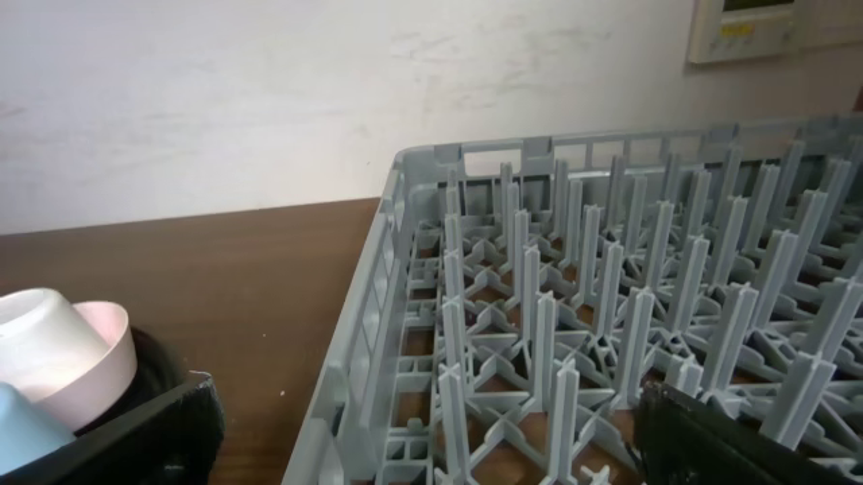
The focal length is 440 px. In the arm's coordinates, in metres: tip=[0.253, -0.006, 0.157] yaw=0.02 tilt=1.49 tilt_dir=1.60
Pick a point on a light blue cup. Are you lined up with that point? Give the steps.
Light blue cup: at (34, 435)
Going straight down, the gripper lands: below the picture
Offset right in the picture ≈ -0.222 m
Offset up in the picture ≈ 0.083 m
Picture right, in the arm's axes = (cos(yaw), sin(yaw)) = (cos(0.02), sin(0.02)) = (1.000, 0.020)
Picture up, in the arm's axes = (-sin(yaw), cos(yaw)) = (-0.020, 1.000)
Move = offset right · picture right + offset up · picture up = -0.222 · (1.000, 0.020) + 0.083 · (-0.020, 1.000) = (-0.224, 0.079) m
New position = tip + move = (0.253, -0.006) + (-0.224, 0.079) = (0.029, 0.073) m
Distance to move = √((-0.224)² + 0.079²) = 0.238 m
Lined up (within 0.02 m)? 0.238 ≥ 0.02, so no
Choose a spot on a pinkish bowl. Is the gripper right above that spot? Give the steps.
Pinkish bowl: at (76, 404)
Going straight down, the gripper lands: below the picture
Offset right in the picture ≈ -0.250 m
Offset up in the picture ≈ 0.131 m
Picture right, in the arm's axes = (cos(yaw), sin(yaw)) = (cos(0.02), sin(0.02)) = (1.000, 0.020)
Picture up, in the arm's axes = (-sin(yaw), cos(yaw)) = (-0.020, 1.000)
Move = offset right · picture right + offset up · picture up = -0.250 · (1.000, 0.020) + 0.131 · (-0.020, 1.000) = (-0.253, 0.126) m
New position = tip + move = (0.253, -0.006) + (-0.253, 0.126) = (0.000, 0.120) m
Distance to move = √((-0.253)² + 0.126²) = 0.283 m
Lined up (within 0.02 m)? 0.283 ≥ 0.02, so no
